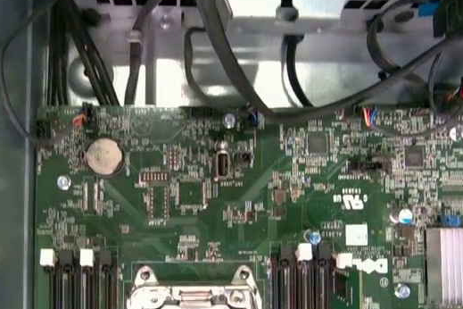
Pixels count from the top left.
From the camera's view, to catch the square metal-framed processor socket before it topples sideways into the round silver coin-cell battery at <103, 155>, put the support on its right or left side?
left
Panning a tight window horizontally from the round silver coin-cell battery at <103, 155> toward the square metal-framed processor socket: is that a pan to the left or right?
right
